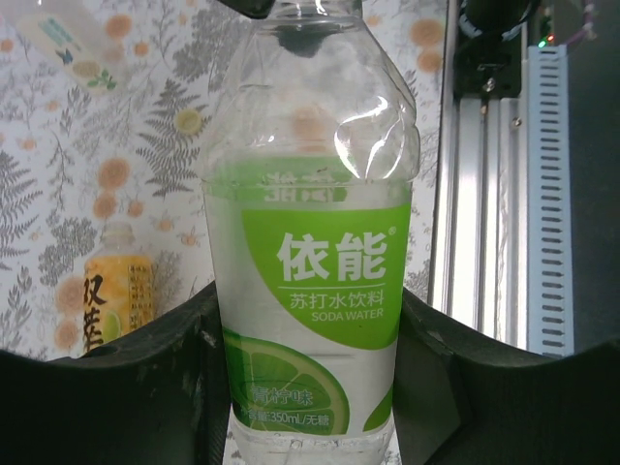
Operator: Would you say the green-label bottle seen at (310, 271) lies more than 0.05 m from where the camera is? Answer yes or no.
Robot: yes
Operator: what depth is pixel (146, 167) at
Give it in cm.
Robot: roughly 44.8 cm
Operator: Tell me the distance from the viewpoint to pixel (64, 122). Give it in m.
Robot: roughly 0.478 m
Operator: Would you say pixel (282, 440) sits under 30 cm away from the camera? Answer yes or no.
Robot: yes
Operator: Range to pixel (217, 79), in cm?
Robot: roughly 46.7 cm
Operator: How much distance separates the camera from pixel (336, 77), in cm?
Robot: roughly 8.5 cm
